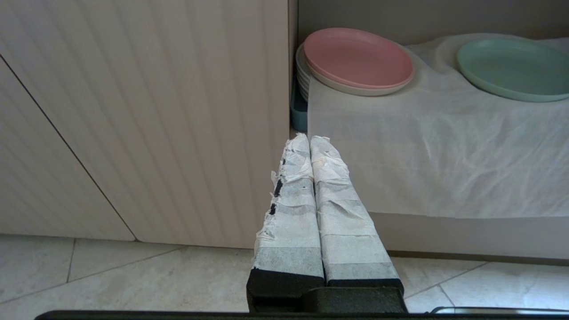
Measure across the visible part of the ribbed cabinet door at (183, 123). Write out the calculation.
Actual size ≈ 39.0 cm
Edges: (54, 123), (288, 123)
Size in pixels = 288 − 54 = 234 px
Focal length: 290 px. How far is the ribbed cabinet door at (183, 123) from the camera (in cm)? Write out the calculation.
Distance = focal length × actual size ÷ size in pixels = 290 × 39.0 ÷ 234 = 48.3 cm
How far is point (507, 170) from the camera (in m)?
0.501
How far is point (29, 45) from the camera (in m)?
0.380
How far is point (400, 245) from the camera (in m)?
0.735
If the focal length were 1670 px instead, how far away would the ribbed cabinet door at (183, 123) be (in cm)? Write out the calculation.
Distance = focal length × actual size ÷ size in pixels = 1670 × 39.0 ÷ 234 = 278.3 cm
